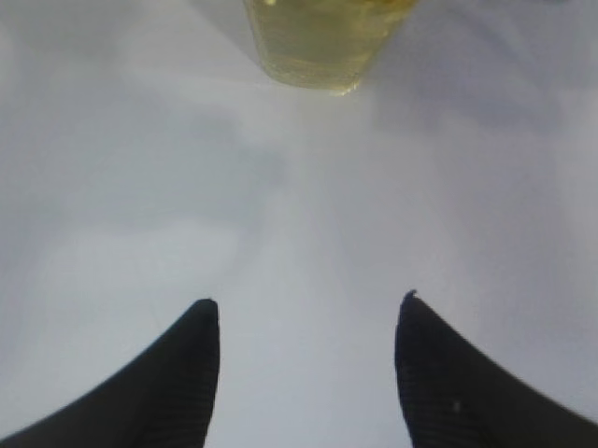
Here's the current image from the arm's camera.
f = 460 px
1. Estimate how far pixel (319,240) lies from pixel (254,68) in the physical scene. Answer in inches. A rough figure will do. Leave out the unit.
4
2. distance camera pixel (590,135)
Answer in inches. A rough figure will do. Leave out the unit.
10
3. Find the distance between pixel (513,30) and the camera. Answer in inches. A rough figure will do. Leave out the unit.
10
